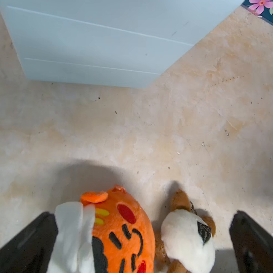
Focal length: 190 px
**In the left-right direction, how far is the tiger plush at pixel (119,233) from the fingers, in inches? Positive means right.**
-0.9

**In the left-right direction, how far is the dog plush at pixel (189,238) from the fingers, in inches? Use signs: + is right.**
1.8

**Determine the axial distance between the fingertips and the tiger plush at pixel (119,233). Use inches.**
1.3

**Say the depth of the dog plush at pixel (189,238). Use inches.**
7.6

